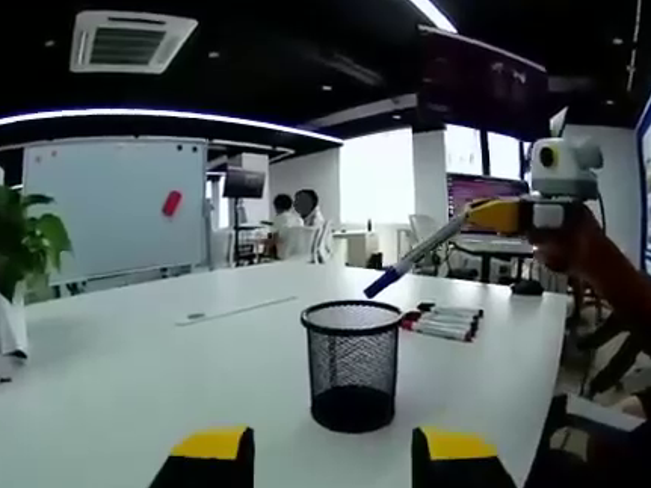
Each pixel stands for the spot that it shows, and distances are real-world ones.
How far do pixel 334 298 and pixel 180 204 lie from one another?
993 mm

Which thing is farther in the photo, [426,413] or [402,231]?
[402,231]

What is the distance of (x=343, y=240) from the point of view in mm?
5200

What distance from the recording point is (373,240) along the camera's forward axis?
5.321 m

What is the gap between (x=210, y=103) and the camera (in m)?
4.001

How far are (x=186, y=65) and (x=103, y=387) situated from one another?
353.8 cm

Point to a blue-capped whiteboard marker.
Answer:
[414, 253]

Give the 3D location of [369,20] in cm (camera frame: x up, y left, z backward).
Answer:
(212.6, -40.3, -244.3)

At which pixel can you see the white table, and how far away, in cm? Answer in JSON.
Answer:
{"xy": [92, 423], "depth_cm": 22.1}

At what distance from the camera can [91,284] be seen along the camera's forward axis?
3.719ft

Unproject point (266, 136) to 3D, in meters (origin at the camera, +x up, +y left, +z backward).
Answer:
(2.168, 1.155, -6.074)

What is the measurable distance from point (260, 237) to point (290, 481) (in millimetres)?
3783

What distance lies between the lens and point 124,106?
314.1 cm

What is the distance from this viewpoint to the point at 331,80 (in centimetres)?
382.8

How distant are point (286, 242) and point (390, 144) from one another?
331.2 centimetres

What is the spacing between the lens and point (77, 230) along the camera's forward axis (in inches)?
40.70

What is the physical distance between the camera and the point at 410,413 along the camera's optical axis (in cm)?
27.0

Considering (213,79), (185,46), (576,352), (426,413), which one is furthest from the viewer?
(213,79)

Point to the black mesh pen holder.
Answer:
[351,364]

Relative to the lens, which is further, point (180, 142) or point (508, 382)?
point (180, 142)
